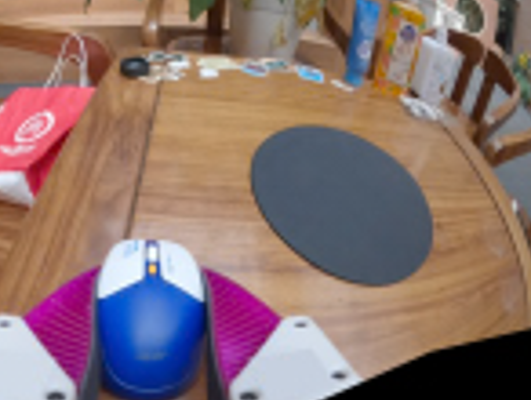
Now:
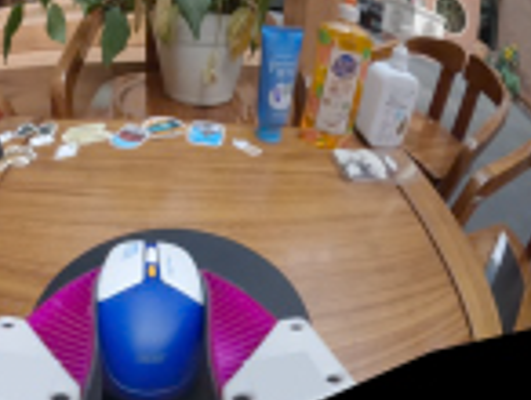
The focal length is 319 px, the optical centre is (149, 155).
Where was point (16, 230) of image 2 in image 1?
[199, 123]
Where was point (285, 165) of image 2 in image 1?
[371, 101]
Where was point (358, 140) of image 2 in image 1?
[412, 94]
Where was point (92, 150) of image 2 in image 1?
[230, 75]
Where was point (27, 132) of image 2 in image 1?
[162, 58]
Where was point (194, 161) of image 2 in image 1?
[311, 90]
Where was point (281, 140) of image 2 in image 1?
[362, 84]
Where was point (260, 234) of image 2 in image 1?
[373, 137]
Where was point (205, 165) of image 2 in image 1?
[320, 93]
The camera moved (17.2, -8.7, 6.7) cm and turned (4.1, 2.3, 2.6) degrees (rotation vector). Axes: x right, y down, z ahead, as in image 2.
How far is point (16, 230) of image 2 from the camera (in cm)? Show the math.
Match in image 1: (199, 123)
Lens distortion: too large to triangulate
Depth ≈ 29.0 cm
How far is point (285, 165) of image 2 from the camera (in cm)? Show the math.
Match in image 1: (371, 101)
Lens distortion: too large to triangulate
Depth ≈ 38.0 cm
